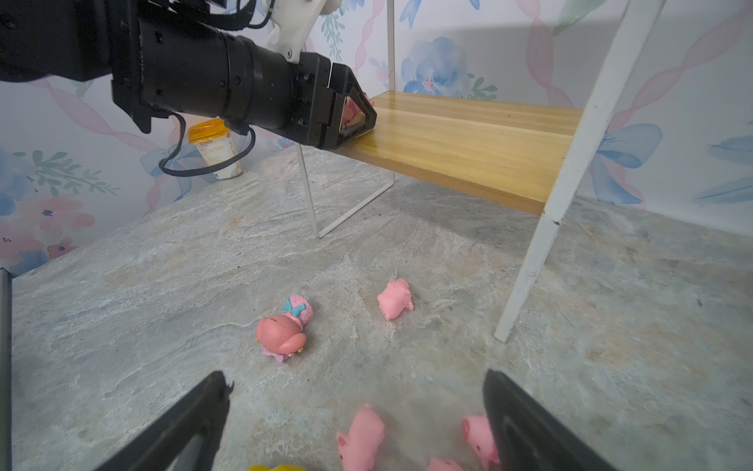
### For my lab report, what is the width of the toy @ (393, 300)?
4 centimetres

### Any idea how far the small pink pig @ (359, 444) is from the toy @ (393, 300)?
13 centimetres

### How far is the small pink pig @ (359, 444) from me, looking through this camera?
20 centimetres

